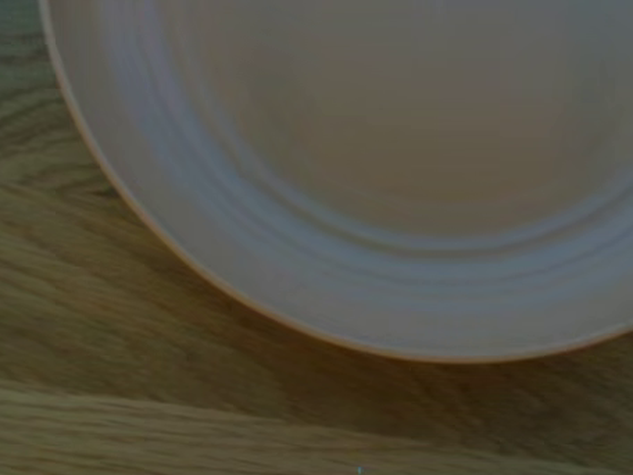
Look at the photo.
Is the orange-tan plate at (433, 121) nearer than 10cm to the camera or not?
no
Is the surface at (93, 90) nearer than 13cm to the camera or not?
no
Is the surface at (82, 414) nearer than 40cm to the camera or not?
yes
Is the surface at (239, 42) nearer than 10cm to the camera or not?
no
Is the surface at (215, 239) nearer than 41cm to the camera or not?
yes
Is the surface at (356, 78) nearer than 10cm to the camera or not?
no
